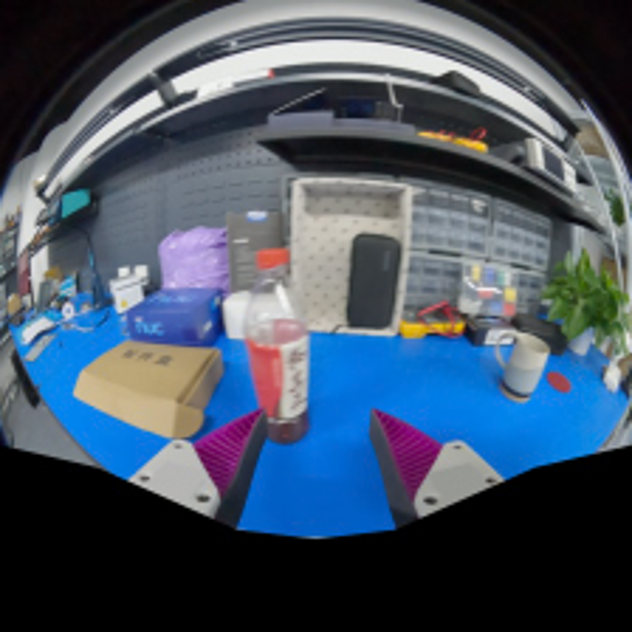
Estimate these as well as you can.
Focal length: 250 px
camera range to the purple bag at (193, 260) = 571 mm
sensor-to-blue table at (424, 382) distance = 399 mm
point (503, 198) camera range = 586 mm
